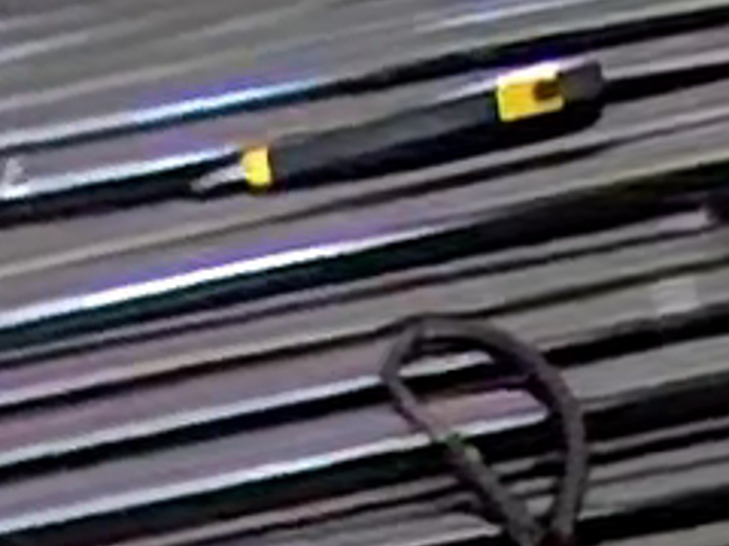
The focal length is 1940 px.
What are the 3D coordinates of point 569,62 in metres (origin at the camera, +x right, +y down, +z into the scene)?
(0.076, -0.078, 0.732)

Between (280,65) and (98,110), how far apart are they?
0.244 feet

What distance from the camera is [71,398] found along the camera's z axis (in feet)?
2.19

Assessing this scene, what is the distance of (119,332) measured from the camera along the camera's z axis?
68.3 centimetres

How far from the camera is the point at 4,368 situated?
2.231 ft

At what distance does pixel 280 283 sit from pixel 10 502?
0.13 m

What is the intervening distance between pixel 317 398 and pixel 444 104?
131 mm

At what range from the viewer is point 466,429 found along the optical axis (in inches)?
25.40

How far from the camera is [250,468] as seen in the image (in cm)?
64.5

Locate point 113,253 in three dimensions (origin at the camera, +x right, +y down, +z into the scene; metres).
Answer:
(-0.092, -0.007, 0.707)

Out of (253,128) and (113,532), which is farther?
(253,128)

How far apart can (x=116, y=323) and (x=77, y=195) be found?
0.07m

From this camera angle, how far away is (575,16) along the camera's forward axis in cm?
77.5

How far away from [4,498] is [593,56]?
0.28 metres

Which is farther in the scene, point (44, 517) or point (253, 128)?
point (253, 128)

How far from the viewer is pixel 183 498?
64.0cm

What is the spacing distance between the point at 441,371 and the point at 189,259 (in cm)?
10.5

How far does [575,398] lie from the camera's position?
0.65 metres

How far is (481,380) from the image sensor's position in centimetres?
65.7

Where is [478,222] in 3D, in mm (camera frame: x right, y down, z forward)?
(41, -18, 709)

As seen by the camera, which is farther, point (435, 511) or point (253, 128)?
point (253, 128)
